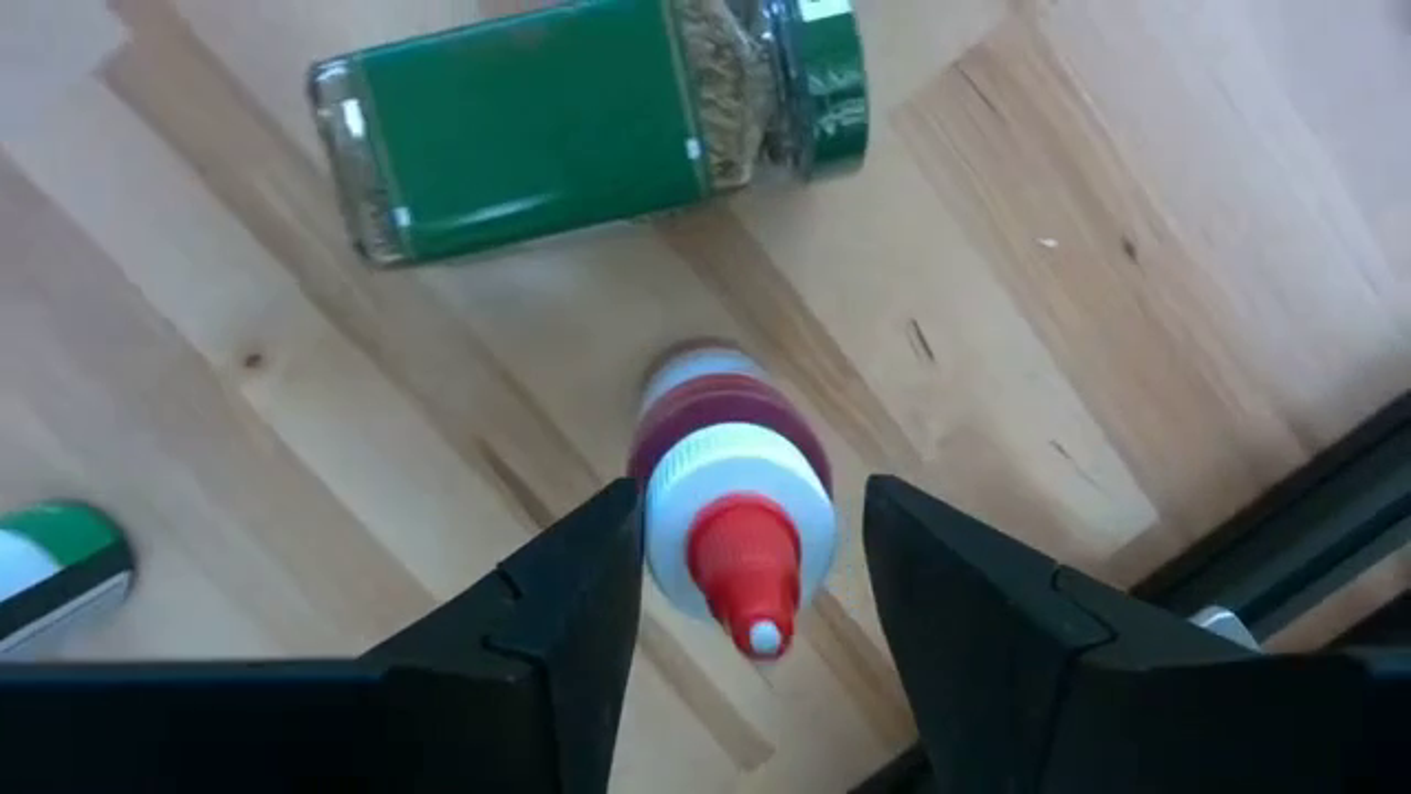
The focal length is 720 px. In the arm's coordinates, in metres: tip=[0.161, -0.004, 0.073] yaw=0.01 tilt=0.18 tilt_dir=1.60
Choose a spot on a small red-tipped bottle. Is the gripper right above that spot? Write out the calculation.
Small red-tipped bottle: pixel (737, 530)
Spot straight below the gripper: (768, 516)
Offset right in the picture ≈ -0.005 m
Offset up in the picture ≈ 0.002 m
Picture right, in the arm's axes = (cos(yaw), sin(yaw)) = (cos(0.01), sin(0.01)) = (1.000, 0.010)
Picture up, in the arm's axes = (-sin(yaw), cos(yaw)) = (-0.010, 1.000)
Move = offset right × picture right + offset up × picture up = -0.005 × (1.000, 0.010) + 0.002 × (-0.010, 1.000) = (-0.005, 0.002) m
Target = tip + move = (0.161, -0.004) + (-0.005, 0.002) = (0.156, -0.002) m
Length of the move = √((-0.005)² + 0.002²) = 0.005 m
Lined up (within 0.02 m)? 0.005 < 0.02, so yes
